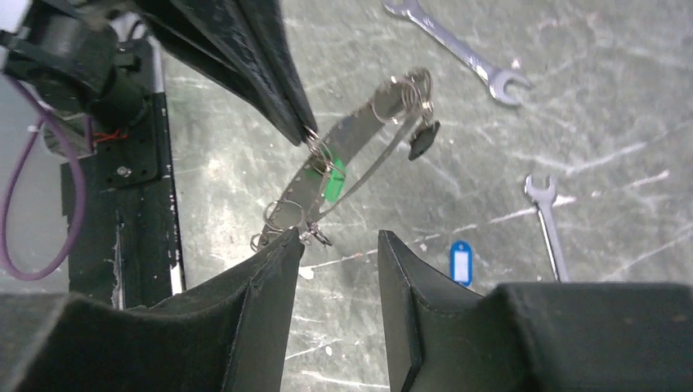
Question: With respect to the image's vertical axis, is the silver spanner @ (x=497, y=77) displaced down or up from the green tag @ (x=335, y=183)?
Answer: up

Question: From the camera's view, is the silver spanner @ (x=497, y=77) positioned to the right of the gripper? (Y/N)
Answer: Y

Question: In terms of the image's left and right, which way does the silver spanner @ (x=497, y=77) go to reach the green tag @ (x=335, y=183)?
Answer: left

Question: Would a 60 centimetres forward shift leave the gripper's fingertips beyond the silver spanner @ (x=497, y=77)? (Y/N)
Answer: Y

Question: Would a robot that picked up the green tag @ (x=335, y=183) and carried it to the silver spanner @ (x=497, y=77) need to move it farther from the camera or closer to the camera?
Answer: farther

